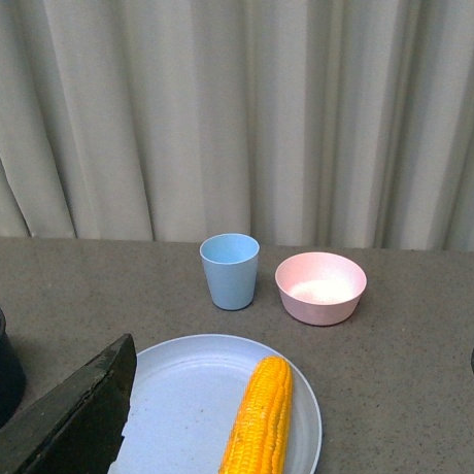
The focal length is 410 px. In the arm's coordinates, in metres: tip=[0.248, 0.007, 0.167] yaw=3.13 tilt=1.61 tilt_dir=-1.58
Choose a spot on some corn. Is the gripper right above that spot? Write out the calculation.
Corn: at (254, 459)
Where the gripper would land: below the image
Gap right in the image ~ -0.020 m
Gap up in the image ~ 0.126 m
Image right, in the arm's axes = (cos(yaw), sin(yaw)) = (cos(3.13), sin(3.13)) = (-1.000, 0.012)
Image up, in the arm's axes = (-sin(yaw), cos(yaw)) = (-0.012, -1.000)
Move = gap right * image right + gap up * image up = -0.020 * (-1.000, 0.012) + 0.126 * (-0.012, -1.000) = (0.018, -0.126) m
Target = tip + move = (0.248, 0.007) + (0.018, -0.126) = (0.266, -0.119) m
Distance to move = sqrt(0.018**2 + (-0.126)**2) = 0.127 m
Lined up (within 0.02 m)? 0.127 >= 0.02, so no
